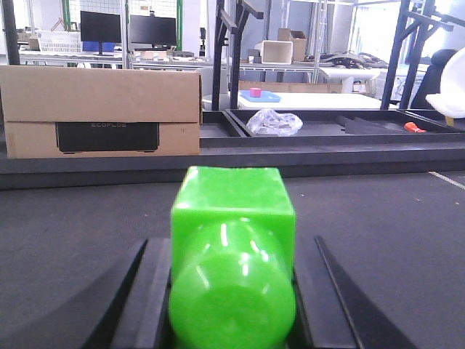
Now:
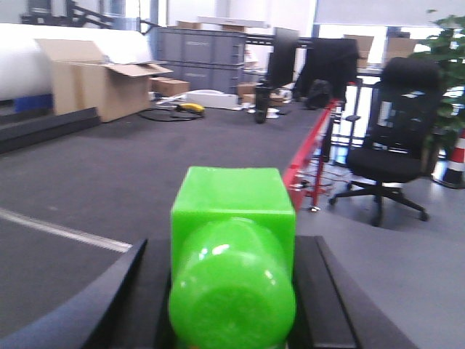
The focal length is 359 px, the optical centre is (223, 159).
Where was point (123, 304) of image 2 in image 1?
on the gripper
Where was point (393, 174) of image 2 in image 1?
out of view
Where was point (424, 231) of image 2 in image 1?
out of view
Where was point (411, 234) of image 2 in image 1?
out of view
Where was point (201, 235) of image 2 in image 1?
moved
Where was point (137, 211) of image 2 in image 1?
[314, 210]
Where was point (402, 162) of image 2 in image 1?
out of view
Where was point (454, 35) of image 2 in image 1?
out of view
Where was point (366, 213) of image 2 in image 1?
out of view
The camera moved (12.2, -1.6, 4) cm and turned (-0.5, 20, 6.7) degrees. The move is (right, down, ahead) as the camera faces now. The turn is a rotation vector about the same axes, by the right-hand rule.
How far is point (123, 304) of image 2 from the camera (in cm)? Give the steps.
Same point in image 1: it moves with the camera, so can't triangulate
Estimated depth ≈ 8.9 cm
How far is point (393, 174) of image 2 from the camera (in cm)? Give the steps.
Same point in image 1: out of view, so can't triangulate
Estimated depth ≈ 227.1 cm
